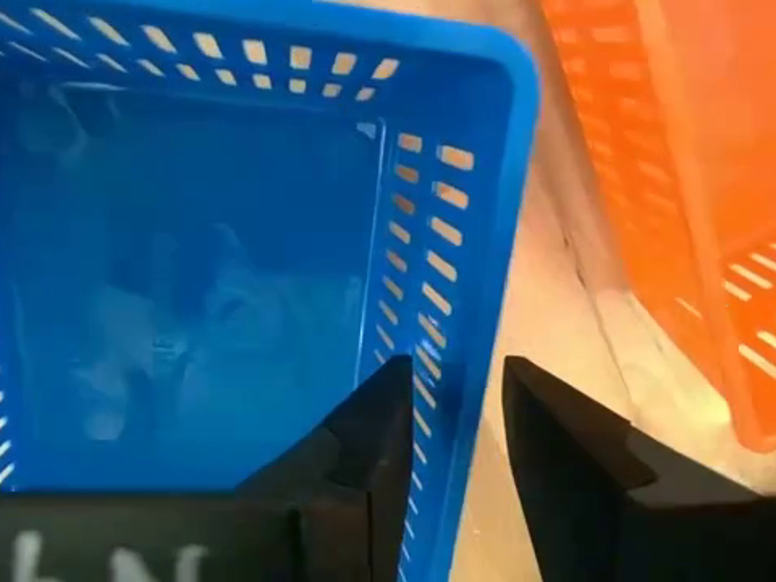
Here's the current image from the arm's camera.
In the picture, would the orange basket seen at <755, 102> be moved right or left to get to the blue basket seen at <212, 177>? Left
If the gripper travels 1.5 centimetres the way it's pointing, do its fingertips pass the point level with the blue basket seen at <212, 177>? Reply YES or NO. NO
